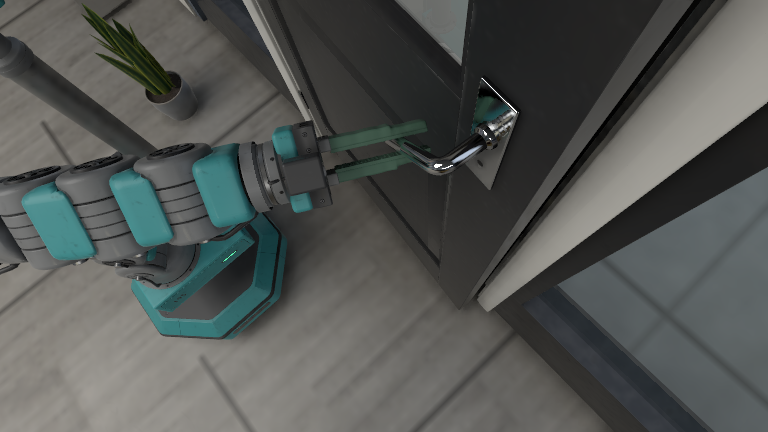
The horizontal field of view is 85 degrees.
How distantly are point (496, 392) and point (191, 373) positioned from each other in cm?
94.7

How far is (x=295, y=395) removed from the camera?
1.278m

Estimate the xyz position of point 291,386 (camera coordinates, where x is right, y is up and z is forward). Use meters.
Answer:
(-0.285, -0.524, 1.287)

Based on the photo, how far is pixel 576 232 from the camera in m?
0.495

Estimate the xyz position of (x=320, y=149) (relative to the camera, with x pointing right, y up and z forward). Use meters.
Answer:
(-0.062, 0.064, 0.406)

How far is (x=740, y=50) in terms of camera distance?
219 millimetres

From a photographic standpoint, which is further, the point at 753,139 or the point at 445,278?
the point at 445,278

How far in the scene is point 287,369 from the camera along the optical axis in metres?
1.305

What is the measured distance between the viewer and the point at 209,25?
1785 millimetres

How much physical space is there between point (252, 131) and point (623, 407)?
1.437 m

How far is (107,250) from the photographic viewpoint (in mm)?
392

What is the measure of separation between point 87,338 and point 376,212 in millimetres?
1056

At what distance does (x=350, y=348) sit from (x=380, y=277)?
24.0 centimetres

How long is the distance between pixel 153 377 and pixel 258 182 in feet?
4.139

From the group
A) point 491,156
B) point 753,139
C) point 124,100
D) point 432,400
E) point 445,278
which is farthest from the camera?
point 124,100

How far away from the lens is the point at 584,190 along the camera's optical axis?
16.71 inches

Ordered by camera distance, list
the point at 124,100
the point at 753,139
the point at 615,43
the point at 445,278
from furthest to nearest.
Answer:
1. the point at 124,100
2. the point at 445,278
3. the point at 753,139
4. the point at 615,43

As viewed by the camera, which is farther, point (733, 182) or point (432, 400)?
point (432, 400)

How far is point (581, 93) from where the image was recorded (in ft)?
0.790

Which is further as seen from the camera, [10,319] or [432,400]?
[10,319]

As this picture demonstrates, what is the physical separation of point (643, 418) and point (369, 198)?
0.964 m

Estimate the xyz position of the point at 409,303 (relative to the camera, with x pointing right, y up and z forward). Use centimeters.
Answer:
(8.1, -27.8, 133.1)

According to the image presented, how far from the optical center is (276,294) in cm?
130.0
